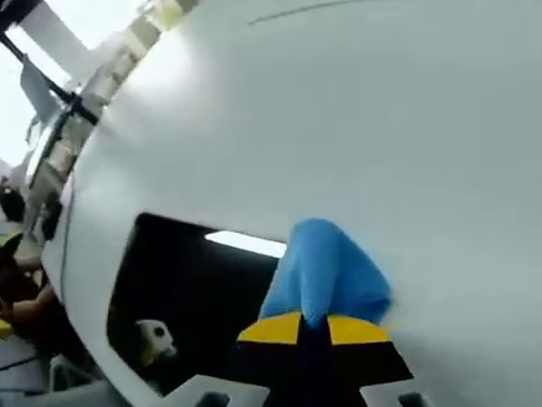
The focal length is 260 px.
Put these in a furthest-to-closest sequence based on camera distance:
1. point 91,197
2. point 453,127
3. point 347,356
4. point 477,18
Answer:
1. point 91,197
2. point 477,18
3. point 453,127
4. point 347,356

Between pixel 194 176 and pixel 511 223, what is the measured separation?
0.897 feet

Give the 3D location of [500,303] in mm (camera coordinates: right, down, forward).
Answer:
(127, 59, 98)

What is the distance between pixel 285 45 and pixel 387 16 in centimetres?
14.0

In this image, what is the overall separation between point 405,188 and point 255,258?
0.113 meters

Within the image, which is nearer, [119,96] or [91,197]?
[91,197]

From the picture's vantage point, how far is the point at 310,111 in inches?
8.85

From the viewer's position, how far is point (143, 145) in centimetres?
35.9

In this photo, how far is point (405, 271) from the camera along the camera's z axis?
13.5cm

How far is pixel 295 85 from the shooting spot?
0.251 meters

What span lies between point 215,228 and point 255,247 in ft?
0.144

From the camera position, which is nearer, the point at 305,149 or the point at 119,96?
the point at 305,149

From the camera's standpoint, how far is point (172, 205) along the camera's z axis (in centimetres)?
25.9

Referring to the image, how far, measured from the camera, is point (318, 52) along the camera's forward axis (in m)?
0.262

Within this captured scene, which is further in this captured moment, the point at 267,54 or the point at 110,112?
the point at 110,112

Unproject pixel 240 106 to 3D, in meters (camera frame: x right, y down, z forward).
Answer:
(-0.035, -0.107, 0.277)

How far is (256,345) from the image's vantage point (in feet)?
0.255

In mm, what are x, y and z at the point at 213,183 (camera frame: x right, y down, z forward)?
(-54, -18, 242)

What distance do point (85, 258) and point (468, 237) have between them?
0.456 metres

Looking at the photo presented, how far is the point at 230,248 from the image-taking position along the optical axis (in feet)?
0.643

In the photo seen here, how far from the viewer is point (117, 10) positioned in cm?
283.9

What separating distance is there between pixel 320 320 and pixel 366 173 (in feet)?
0.365

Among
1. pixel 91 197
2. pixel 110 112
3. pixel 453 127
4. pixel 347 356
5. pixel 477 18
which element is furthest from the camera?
pixel 110 112
